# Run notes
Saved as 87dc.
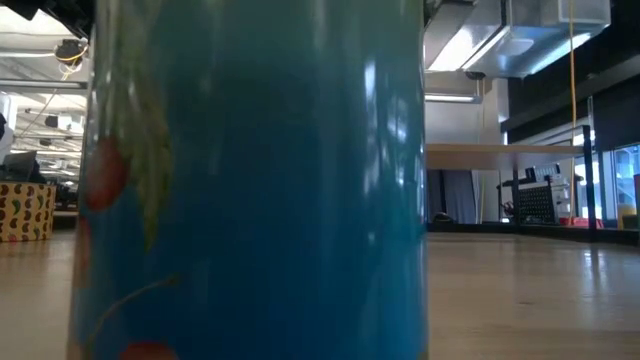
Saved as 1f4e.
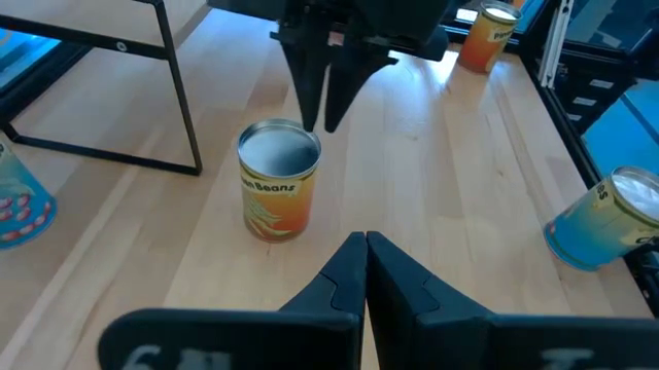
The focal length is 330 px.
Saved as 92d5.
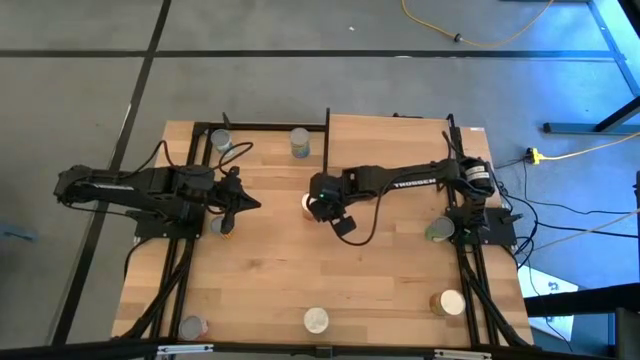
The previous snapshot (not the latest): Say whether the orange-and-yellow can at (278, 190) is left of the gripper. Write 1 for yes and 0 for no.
1
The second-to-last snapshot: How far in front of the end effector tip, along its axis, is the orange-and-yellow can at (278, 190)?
I'd say 15.5 cm.
